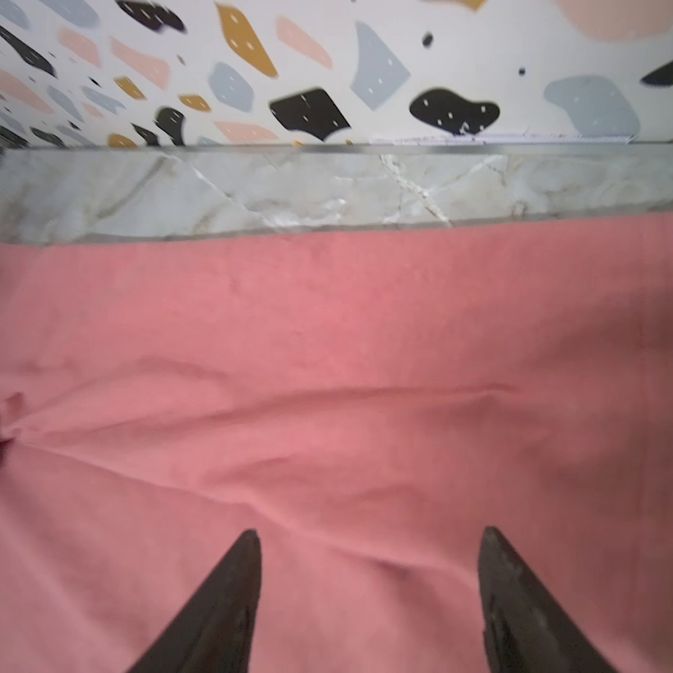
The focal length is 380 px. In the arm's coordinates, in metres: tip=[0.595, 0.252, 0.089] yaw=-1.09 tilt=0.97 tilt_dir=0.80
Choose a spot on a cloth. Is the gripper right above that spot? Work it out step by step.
Cloth: pixel (361, 393)
Where the gripper would land: (429, 537)
Error right in the image ~ -0.027 m
Error up in the image ~ 0.055 m
Image right, in the arm's axes = (cos(yaw), sin(yaw)) = (cos(-1.09), sin(-1.09)) = (0.462, -0.887)
Image up, in the arm's axes = (-sin(yaw), cos(yaw)) = (0.887, 0.462)
Move = error right * image right + error up * image up = -0.027 * (0.462, -0.887) + 0.055 * (0.887, 0.462) = (0.036, 0.049) m
New position = tip + move = (0.595, 0.252) + (0.036, 0.049) = (0.631, 0.301) m
Distance to move = sqrt(0.036**2 + 0.049**2) = 0.061 m
Lined up (within 0.02 m)? 0.061 >= 0.02, so no
